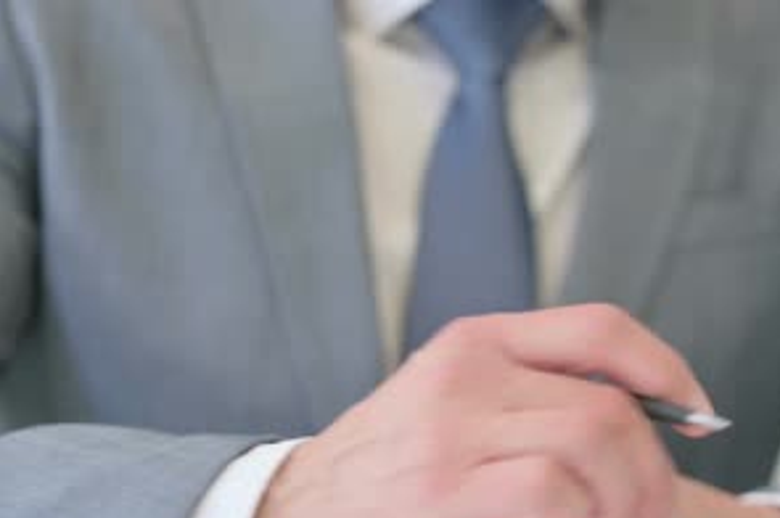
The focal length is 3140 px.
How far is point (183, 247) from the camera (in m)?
1.334
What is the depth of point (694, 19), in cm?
150.8
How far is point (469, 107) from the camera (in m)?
1.405
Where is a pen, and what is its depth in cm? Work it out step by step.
Pixel: (680, 413)
Edge pixels: (633, 397), (728, 426)
Span in pixels = sqrt((728 - 633)^2 + (426 - 397)^2) = 99 px
Actual span ≈ 3.3 cm
Depth = focal length * actual span / span in pixels = 3140 * 3.3 / 99 = 104.7 cm
